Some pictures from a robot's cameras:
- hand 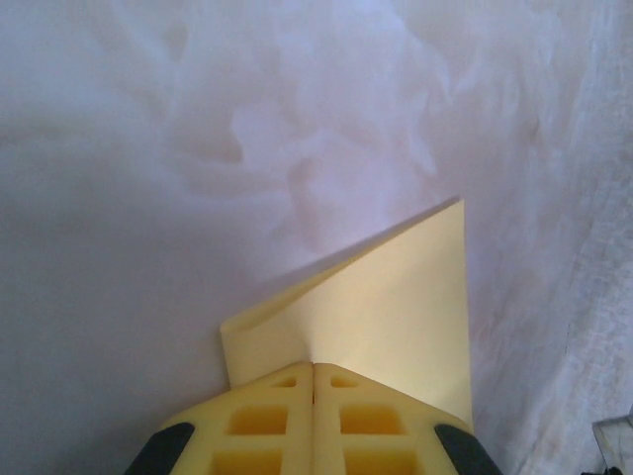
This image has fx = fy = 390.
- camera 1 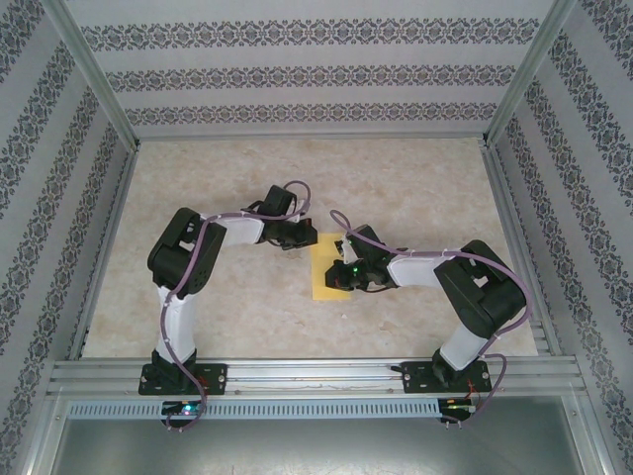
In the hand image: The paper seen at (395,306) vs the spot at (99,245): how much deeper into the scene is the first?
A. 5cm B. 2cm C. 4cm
A. 5cm
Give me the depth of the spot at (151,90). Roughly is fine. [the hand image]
6cm
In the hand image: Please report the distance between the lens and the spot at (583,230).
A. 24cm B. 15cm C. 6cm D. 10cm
A. 24cm
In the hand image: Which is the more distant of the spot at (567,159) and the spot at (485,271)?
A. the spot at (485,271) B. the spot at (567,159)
B. the spot at (567,159)
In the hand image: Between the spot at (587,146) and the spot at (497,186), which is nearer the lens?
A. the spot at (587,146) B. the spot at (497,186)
B. the spot at (497,186)
